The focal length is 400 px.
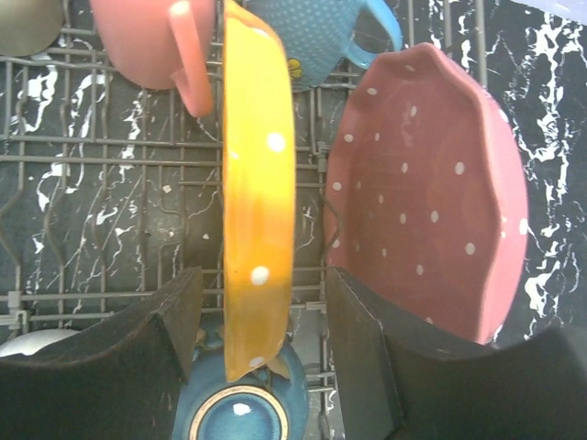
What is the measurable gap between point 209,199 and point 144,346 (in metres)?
0.244

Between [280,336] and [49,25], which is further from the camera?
[49,25]

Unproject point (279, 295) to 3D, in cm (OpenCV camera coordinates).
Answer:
(-0.5, 2.8, 14.6)

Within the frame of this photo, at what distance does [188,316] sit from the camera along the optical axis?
0.125m

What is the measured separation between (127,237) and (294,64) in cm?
18.0

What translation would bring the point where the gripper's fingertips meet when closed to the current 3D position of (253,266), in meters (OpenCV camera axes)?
(-0.002, -0.005, -0.014)

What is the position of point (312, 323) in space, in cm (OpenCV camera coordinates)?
(1.5, 8.7, 33.4)

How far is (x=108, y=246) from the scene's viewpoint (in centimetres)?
29.4

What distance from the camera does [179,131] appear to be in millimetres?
314

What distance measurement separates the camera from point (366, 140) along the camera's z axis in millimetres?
297

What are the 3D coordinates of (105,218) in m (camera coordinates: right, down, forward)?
(-0.144, -0.001, 0.295)

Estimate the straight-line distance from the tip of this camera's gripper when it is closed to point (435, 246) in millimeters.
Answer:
104

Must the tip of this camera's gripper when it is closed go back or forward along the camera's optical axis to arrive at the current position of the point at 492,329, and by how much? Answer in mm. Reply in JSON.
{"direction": "forward", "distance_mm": 22}

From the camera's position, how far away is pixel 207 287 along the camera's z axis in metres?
0.313

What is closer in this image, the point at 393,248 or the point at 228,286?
the point at 228,286

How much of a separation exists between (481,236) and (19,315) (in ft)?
0.949

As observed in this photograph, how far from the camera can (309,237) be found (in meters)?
0.339

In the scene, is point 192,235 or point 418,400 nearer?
point 418,400

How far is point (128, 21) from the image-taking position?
0.727 feet

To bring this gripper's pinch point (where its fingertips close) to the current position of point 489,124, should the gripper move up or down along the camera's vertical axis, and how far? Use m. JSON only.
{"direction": "up", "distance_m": 0.058}

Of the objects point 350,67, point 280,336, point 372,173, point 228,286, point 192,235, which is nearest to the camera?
point 228,286

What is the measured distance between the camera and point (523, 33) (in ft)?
1.377

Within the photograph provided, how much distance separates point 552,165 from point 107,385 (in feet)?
1.533

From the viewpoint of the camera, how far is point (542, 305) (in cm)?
40.1

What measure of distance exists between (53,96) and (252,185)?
24.7 cm

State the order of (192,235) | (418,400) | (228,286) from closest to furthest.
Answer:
(418,400)
(228,286)
(192,235)

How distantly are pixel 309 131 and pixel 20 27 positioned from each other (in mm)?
222
